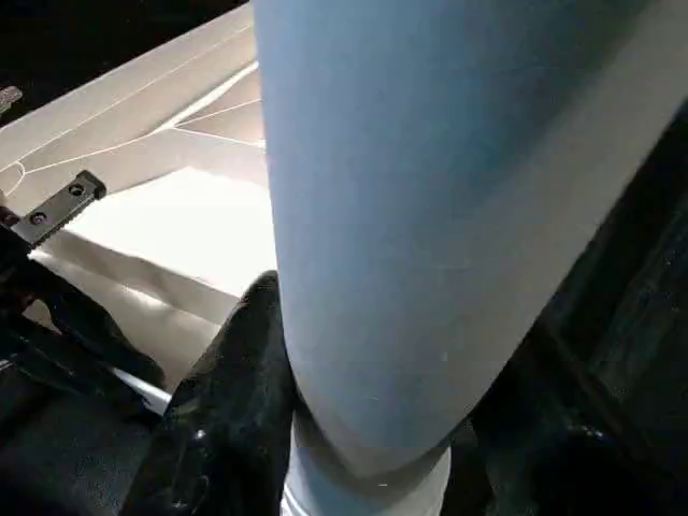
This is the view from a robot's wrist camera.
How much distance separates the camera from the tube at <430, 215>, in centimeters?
4.5 centimeters.
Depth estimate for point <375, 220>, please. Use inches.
1.9 inches.
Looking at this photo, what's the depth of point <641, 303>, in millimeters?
244 millimeters.
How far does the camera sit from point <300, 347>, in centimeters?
7.1 centimeters.
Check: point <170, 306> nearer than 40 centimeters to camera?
Yes.
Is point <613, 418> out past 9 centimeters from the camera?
No.
